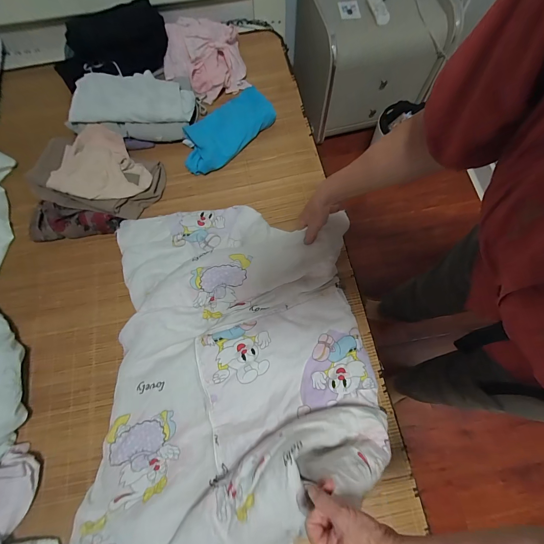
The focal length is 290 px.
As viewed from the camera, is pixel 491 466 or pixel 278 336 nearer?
pixel 278 336

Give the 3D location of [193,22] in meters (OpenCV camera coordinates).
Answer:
(-0.270, -0.854, 0.995)

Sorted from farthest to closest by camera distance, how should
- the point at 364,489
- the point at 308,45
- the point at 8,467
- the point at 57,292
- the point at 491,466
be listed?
the point at 308,45 > the point at 491,466 > the point at 57,292 > the point at 8,467 > the point at 364,489

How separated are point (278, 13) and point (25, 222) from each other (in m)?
1.113

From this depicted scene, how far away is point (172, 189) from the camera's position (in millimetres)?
849

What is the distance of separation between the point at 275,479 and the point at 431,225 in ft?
3.704

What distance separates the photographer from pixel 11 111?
0.936 meters

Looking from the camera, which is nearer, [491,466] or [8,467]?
[8,467]

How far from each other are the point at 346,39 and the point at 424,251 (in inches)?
31.70

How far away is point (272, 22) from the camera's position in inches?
42.39

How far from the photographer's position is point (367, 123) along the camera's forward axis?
128.6cm

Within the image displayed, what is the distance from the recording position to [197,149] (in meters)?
0.873

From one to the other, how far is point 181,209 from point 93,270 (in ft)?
0.932

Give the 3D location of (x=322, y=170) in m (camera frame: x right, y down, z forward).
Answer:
(0.152, -0.304, 0.871)

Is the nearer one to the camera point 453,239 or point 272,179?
point 272,179

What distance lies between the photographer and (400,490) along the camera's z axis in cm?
58.9

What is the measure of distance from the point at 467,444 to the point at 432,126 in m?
1.043

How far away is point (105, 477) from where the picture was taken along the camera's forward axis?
22.24 inches

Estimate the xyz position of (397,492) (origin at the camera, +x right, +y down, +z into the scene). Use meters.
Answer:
(0.254, 0.447, 0.588)

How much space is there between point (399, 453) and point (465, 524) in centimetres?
53.6

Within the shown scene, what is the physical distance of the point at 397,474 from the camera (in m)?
0.592

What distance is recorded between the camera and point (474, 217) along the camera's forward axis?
46.56 inches

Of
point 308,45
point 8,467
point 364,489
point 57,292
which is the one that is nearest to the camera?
point 364,489
